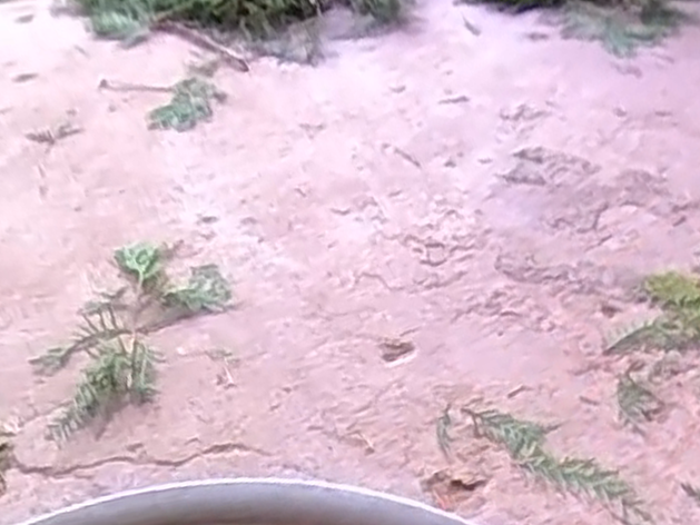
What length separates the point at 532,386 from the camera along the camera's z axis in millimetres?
671

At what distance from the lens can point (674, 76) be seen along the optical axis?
1.08m

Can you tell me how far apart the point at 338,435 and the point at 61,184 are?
18.33 inches

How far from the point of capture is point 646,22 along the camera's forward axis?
47.20 inches

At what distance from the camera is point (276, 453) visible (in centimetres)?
62.9

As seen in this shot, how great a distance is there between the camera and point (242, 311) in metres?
0.75

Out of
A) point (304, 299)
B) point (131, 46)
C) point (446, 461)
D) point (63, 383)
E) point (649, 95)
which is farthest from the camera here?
point (131, 46)

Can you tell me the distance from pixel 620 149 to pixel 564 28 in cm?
32.6

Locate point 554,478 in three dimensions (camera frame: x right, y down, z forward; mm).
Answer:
(141, 149, 601)

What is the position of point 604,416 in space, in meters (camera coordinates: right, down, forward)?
(0.188, 0.114, 0.646)

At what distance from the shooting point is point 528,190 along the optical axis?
880mm

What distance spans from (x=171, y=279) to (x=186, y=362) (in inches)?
4.09

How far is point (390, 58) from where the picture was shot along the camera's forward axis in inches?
43.51

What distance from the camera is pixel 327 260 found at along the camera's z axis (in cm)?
79.5

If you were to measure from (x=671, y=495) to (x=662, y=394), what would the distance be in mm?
94

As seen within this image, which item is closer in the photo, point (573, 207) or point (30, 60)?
point (573, 207)

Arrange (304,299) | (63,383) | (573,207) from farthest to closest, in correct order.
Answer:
(573,207), (304,299), (63,383)

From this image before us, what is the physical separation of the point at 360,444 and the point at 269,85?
22.85 inches

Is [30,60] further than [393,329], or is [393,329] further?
[30,60]

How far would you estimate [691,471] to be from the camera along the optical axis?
1.981ft

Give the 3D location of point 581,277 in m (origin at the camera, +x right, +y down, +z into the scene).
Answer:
(0.204, 0.013, 0.770)

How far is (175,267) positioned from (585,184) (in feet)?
1.38

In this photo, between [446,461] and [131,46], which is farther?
[131,46]
